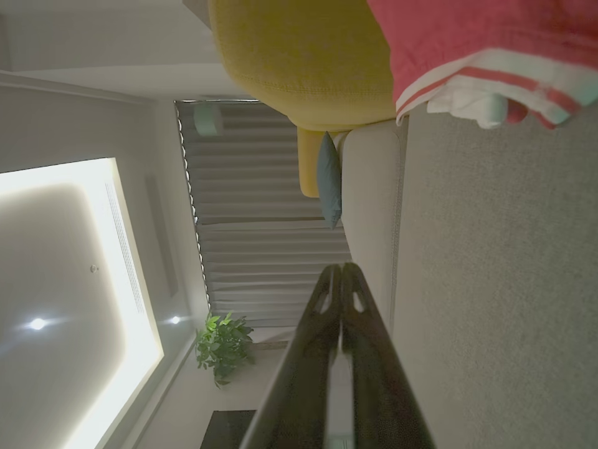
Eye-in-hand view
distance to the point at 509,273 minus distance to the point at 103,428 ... -2.62 m
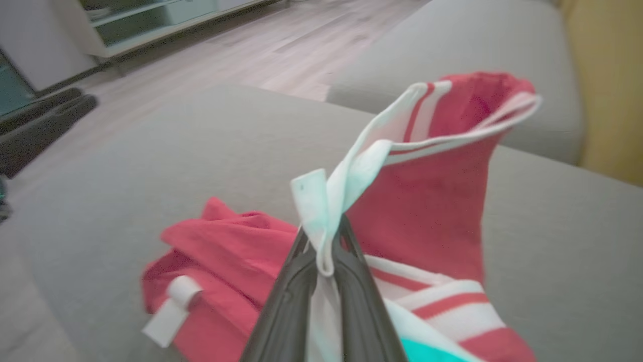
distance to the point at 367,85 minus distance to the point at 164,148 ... 0.17 m
